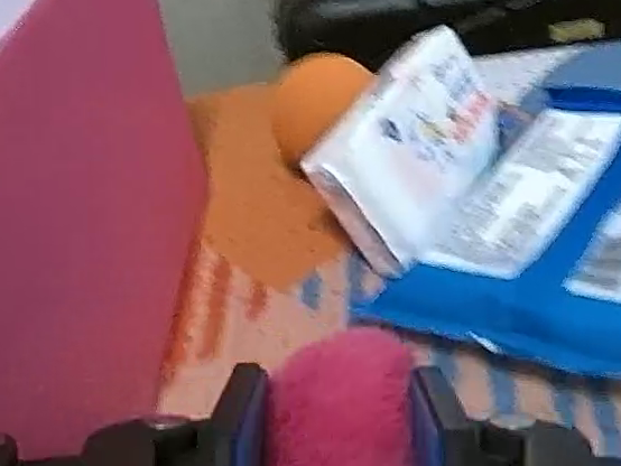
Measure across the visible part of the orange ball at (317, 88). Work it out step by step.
Physical size ~ 3.7 cm
Edges: (275, 138), (346, 56)
Apparent size = sqrt((346 - 275)**2 + (138 - 56)**2) = 108 px
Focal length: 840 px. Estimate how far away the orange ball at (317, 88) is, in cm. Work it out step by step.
Depth = focal length * physical size / apparent size = 840 * 3.7 / 108 = 28.8 cm
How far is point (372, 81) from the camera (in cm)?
28.0
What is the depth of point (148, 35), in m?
0.243
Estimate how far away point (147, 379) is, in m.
0.212
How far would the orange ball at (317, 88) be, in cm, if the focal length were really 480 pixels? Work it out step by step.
Depth = focal length * physical size / apparent size = 480 * 3.7 / 108 = 16.4 cm
